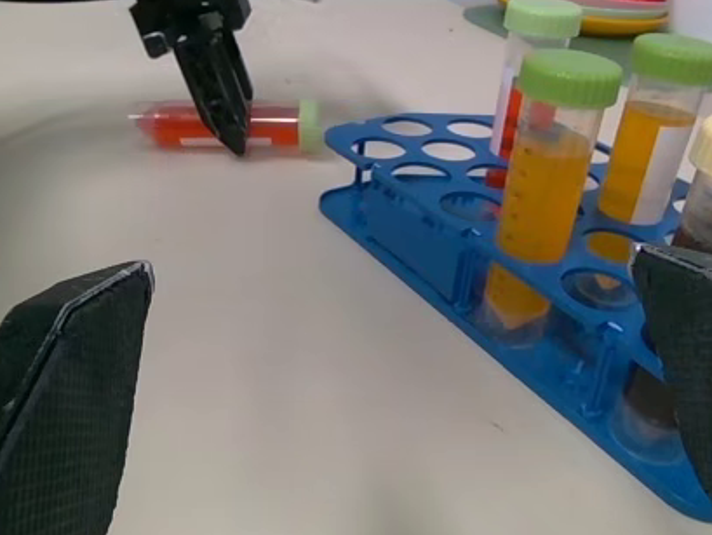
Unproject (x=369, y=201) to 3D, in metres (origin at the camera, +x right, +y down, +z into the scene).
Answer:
(0.006, -0.033, 0.335)

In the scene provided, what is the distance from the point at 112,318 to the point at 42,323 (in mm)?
13

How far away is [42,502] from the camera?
64 millimetres

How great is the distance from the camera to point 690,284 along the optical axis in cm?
8.8

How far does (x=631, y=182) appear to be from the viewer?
0.948 ft

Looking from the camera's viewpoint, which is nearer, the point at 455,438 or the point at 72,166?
the point at 455,438

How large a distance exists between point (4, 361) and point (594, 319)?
0.660ft

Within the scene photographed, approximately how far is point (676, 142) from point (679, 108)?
0.048 feet

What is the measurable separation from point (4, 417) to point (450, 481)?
0.627 feet

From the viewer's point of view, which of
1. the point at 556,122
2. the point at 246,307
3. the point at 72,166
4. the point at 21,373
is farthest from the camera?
the point at 72,166

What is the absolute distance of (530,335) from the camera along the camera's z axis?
0.927ft

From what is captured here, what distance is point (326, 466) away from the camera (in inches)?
9.12

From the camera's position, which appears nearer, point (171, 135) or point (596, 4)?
point (171, 135)

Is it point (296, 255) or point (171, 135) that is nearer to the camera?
point (296, 255)

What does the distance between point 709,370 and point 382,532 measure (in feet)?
0.49

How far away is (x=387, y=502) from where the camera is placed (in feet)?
0.73

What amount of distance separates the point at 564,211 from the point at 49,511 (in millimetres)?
215

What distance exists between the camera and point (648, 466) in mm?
234

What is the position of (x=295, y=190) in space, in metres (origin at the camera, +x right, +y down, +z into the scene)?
(-0.036, -0.045, 0.397)

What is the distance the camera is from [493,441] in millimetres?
250

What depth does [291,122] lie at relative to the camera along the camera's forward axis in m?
0.42

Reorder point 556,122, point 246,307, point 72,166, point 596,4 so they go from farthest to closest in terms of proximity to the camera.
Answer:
point 596,4
point 72,166
point 246,307
point 556,122

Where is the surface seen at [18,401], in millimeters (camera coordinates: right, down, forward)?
(-31, 12, 62)
